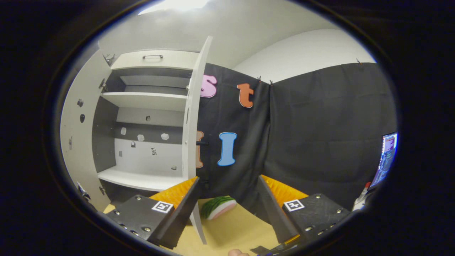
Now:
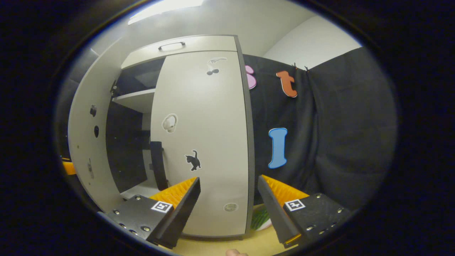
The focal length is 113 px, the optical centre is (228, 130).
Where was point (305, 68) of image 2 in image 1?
[270, 82]
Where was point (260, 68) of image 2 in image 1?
[223, 79]
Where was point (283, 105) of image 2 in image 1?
[237, 114]
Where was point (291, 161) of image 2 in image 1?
[240, 161]
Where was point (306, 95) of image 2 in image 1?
[262, 107]
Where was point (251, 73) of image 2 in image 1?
[214, 83]
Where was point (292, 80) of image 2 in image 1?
[251, 92]
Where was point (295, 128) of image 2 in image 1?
[245, 134]
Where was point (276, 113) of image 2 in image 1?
[229, 119]
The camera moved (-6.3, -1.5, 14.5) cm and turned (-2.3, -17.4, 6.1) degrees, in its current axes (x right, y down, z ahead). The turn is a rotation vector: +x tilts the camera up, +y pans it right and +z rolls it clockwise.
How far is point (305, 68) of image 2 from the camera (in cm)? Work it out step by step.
In image 1: (270, 82)
Lens distortion: too large to triangulate
Depth by eye ≈ 87.1 cm
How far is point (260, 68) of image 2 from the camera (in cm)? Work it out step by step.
In image 1: (223, 79)
Lens distortion: too large to triangulate
Depth by eye ≈ 73.0 cm
